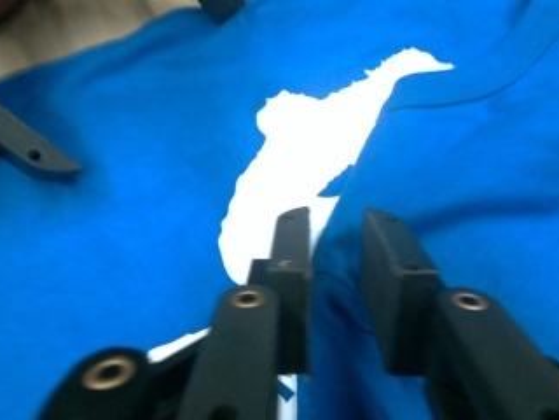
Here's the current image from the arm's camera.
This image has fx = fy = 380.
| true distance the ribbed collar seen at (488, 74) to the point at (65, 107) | 0.160 m |
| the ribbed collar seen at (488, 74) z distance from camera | 0.139 m |
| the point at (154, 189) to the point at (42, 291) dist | 0.043 m |
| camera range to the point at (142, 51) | 0.160 m |
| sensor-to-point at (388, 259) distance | 0.072 m |
